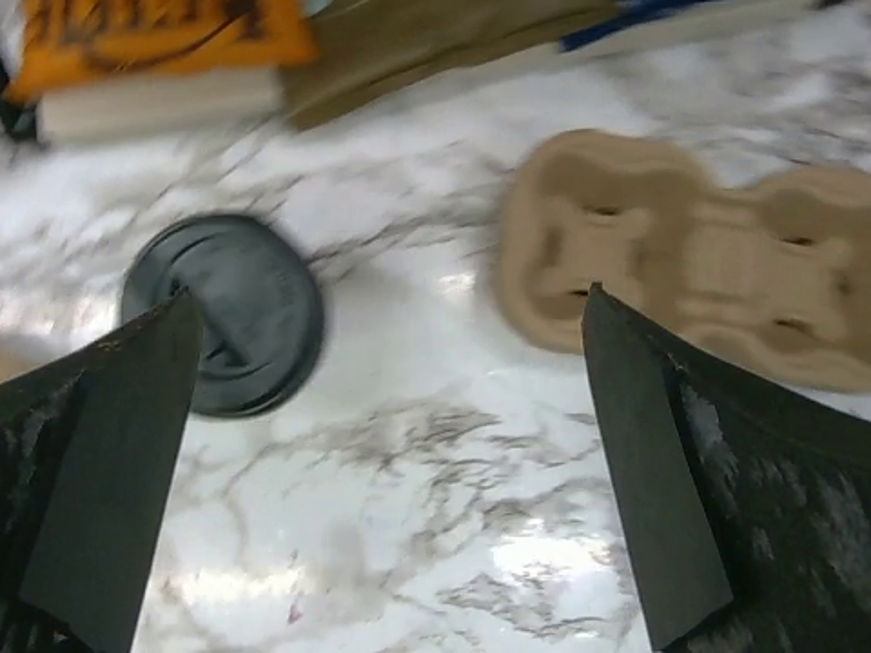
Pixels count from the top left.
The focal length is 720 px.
Q: how far are the fingertips from the black lid near (254, 289)? Reply in plain English. -> The black lid near (254, 289) is 16.2 cm away.
